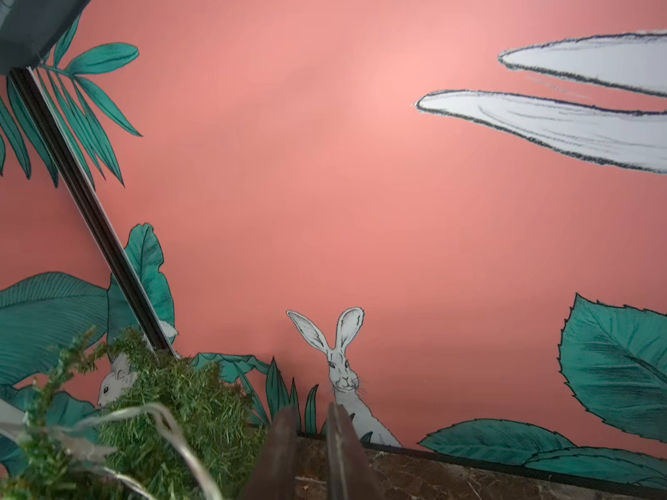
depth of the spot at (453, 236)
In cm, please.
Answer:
42.0 cm
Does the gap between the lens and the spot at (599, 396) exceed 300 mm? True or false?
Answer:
true
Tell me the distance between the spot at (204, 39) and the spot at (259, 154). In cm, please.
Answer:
19.1 cm
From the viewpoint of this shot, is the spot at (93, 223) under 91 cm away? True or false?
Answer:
true
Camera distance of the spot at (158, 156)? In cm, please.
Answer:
56.3 cm
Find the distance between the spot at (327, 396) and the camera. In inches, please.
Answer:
23.9 in
